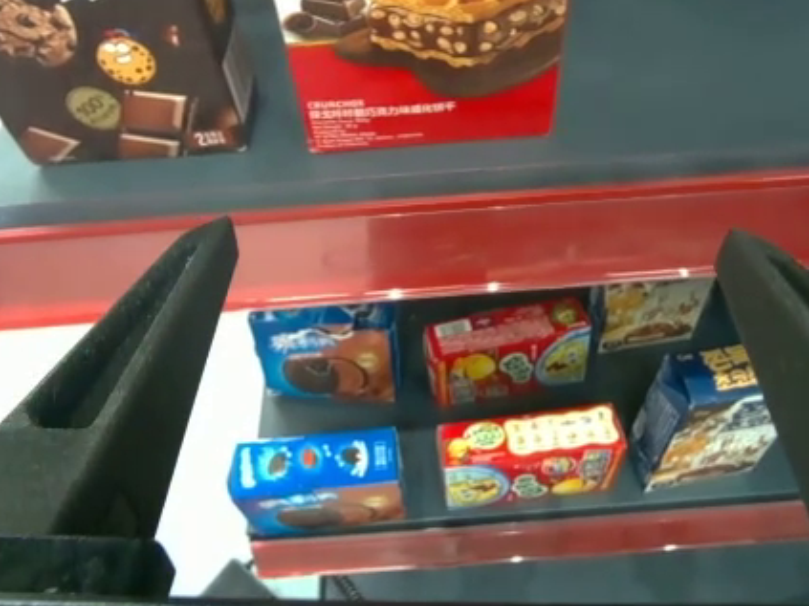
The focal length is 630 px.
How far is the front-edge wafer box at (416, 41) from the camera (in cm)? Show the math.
Actual size ≈ 8.4 cm
Endpoints: (285, 41), (561, 41)
Size in pixels = 561 - 285 = 276 px
Distance from the camera = focal length · actual size / size in pixels = 630 · 8.4 / 276 = 19.2 cm
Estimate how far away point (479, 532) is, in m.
0.488
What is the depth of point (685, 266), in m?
0.222
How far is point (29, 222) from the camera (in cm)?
20.9
